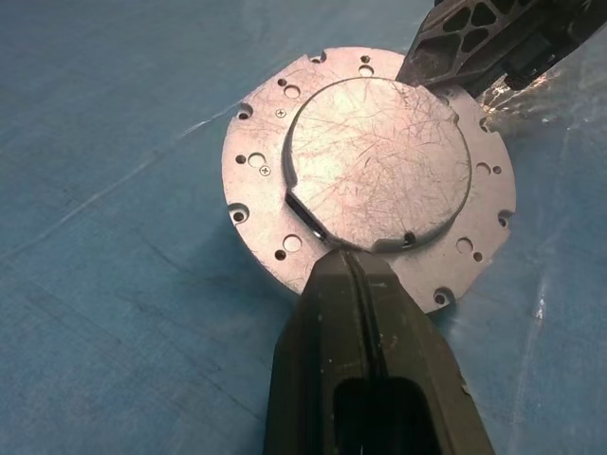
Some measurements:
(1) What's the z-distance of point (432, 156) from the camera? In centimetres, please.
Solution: 11.7cm.
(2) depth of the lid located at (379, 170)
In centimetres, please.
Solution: 11.2cm.
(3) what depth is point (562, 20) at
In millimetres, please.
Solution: 135mm.
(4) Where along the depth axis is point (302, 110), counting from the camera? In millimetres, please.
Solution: 118mm.
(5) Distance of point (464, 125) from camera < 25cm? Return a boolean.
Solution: True
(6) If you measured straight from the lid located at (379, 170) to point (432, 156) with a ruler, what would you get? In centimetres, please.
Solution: 1.9cm.
